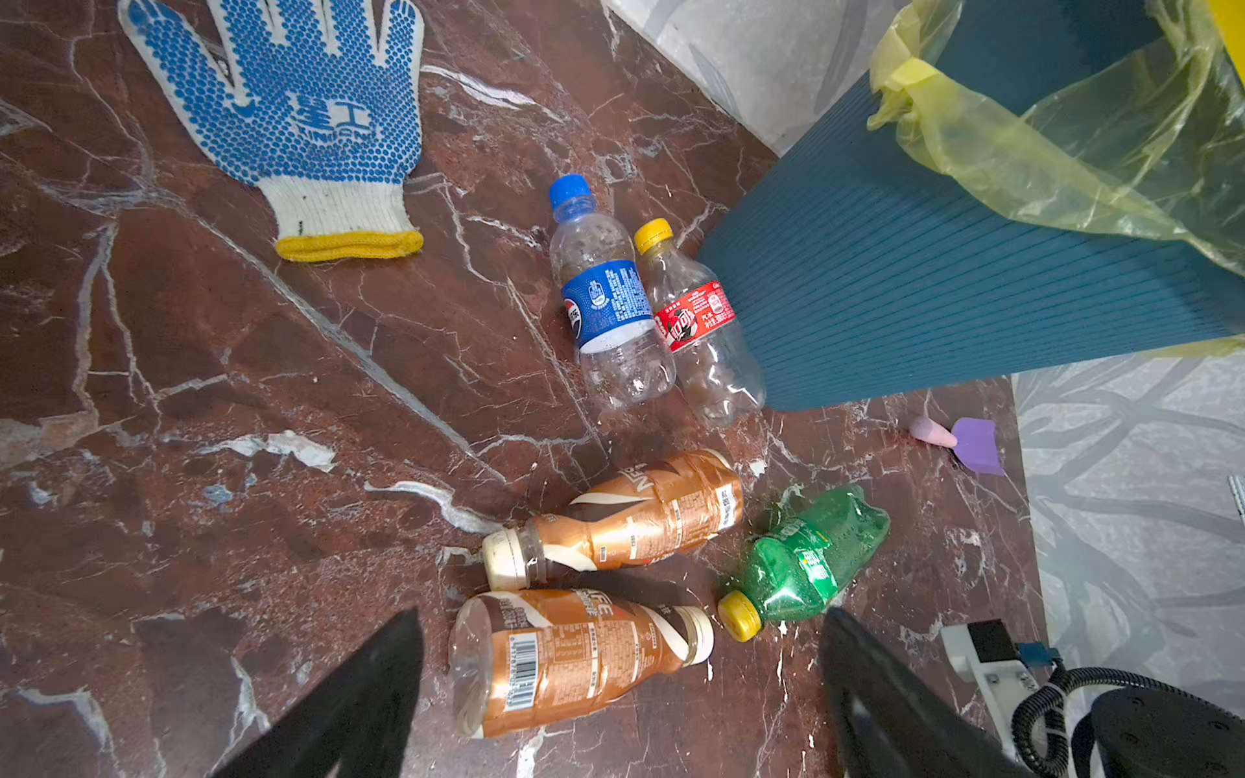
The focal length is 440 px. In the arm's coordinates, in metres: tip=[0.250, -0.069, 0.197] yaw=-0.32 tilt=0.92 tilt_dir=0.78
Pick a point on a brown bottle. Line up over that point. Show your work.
Brown bottle: at (654, 511)
Where the gripper would land: (445, 581)
Gap right in the image ≈ 0.105 m
Gap up in the image ≈ 0.036 m
Image right, in the arm's axes = (cos(yaw), sin(yaw)) = (cos(-0.32), sin(-0.32)) = (0.949, -0.315)
Image up, in the arm's axes = (-sin(yaw), cos(yaw)) = (0.315, 0.949)
Move = gap right × image right + gap up × image up = 0.105 × (0.949, -0.315) + 0.036 × (0.315, 0.949) = (0.111, 0.001) m
Goal = tip + move = (0.250, -0.069) + (0.111, 0.001) = (0.361, -0.068) m
Distance to move = √(0.111² + 0.001²) = 0.111 m
Lined up to begin with (within 0.02 m)? 0.111 ≥ 0.02, so no
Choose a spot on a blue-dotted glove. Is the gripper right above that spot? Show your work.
Blue-dotted glove: at (308, 120)
Where the gripper would land: (445, 581)
Gap right in the image ≈ -0.109 m
Gap up in the image ≈ 0.247 m
Image right, in the arm's axes = (cos(yaw), sin(yaw)) = (cos(-0.32), sin(-0.32)) = (0.949, -0.315)
Image up, in the arm's axes = (-sin(yaw), cos(yaw)) = (0.315, 0.949)
Move = gap right × image right + gap up × image up = -0.109 × (0.949, -0.315) + 0.247 × (0.315, 0.949) = (-0.026, 0.269) m
Goal = tip + move = (0.250, -0.069) + (-0.026, 0.269) = (0.224, 0.200) m
Distance to move = √((-0.026)² + 0.269²) = 0.270 m
Lined up (within 0.02 m)? 0.270 ≥ 0.02, so no
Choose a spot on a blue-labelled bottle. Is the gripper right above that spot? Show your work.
Blue-labelled bottle: at (624, 354)
Where the gripper would land: (445, 581)
Gap right in the image ≈ 0.086 m
Gap up in the image ≈ 0.126 m
Image right, in the arm's axes = (cos(yaw), sin(yaw)) = (cos(-0.32), sin(-0.32)) = (0.949, -0.315)
Image up, in the arm's axes = (-sin(yaw), cos(yaw)) = (0.315, 0.949)
Move = gap right × image right + gap up × image up = 0.086 × (0.949, -0.315) + 0.126 × (0.315, 0.949) = (0.121, 0.092) m
Goal = tip + move = (0.250, -0.069) + (0.121, 0.092) = (0.371, 0.023) m
Distance to move = √(0.121² + 0.092²) = 0.152 m
Lined up (within 0.02 m)? 0.152 ≥ 0.02, so no
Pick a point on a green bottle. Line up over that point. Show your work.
Green bottle: at (806, 560)
Where the gripper would land: (445, 581)
Gap right in the image ≈ 0.245 m
Gap up in the image ≈ 0.007 m
Image right, in the arm's axes = (cos(yaw), sin(yaw)) = (cos(-0.32), sin(-0.32)) = (0.949, -0.315)
Image up, in the arm's axes = (-sin(yaw), cos(yaw)) = (0.315, 0.949)
Move = gap right × image right + gap up × image up = 0.245 × (0.949, -0.315) + 0.007 × (0.315, 0.949) = (0.235, -0.071) m
Goal = tip + move = (0.250, -0.069) + (0.235, -0.071) = (0.485, -0.140) m
Distance to move = √(0.235² + (-0.071)²) = 0.245 m
Lined up to begin with (within 0.02 m)? 0.245 ≥ 0.02, so no
